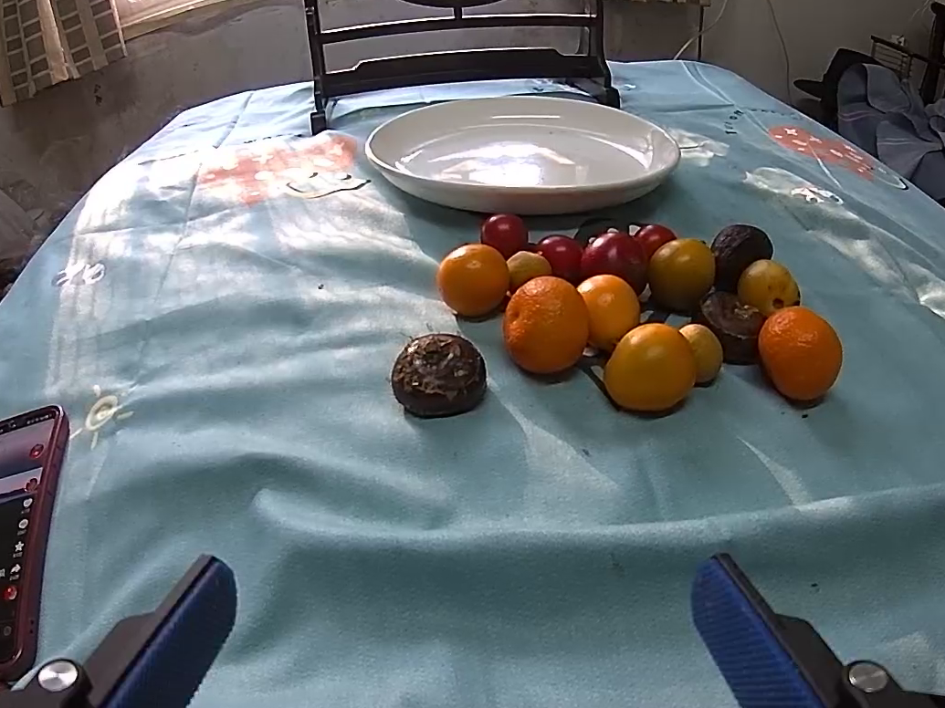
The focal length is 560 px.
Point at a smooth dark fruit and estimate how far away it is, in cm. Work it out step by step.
Pixel: (439, 373)
Edges: (391, 375), (486, 375)
Size in pixels = 486 - 391 = 95 px
Actual size ≈ 4.2 cm
Distance = focal length * actual size / size in pixels = 560 * 4.2 / 95 = 24.8 cm
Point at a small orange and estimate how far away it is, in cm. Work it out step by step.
Pixel: (545, 323)
Edges: (546, 276), (546, 373)
Size in pixels = 373 - 276 = 97 px
Actual size ≈ 4.5 cm
Distance = focal length * actual size / size in pixels = 560 * 4.5 / 97 = 26.0 cm
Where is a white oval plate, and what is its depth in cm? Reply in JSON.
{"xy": [519, 154], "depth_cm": 45.9}
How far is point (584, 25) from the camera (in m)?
0.574
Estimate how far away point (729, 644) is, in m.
0.090
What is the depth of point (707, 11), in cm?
104.2
